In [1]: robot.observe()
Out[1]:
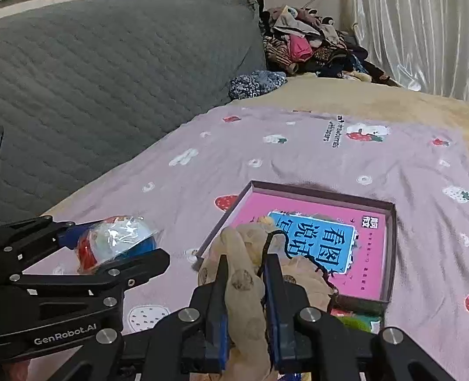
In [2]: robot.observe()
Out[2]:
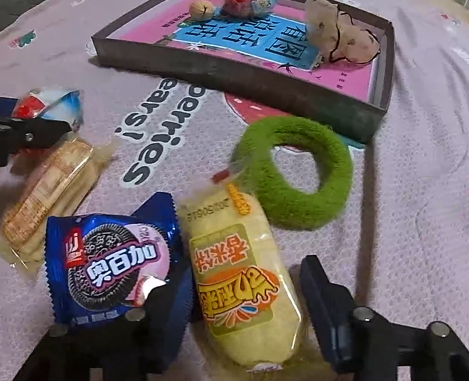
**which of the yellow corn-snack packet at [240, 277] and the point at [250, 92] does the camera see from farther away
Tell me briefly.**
the point at [250, 92]

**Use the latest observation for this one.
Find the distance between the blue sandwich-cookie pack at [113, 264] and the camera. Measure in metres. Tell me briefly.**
Roughly 0.105 metres from the viewpoint.

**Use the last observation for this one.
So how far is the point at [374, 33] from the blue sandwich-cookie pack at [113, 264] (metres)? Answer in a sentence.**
My estimate is 0.389 metres.

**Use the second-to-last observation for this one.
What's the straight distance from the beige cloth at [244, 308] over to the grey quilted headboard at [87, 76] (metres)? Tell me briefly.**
Just about 0.851 metres.

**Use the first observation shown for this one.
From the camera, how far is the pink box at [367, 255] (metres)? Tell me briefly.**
0.396 metres or so.

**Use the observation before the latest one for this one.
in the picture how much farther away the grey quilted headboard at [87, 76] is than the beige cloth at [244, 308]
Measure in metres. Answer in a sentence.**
I'd say 0.592 metres.

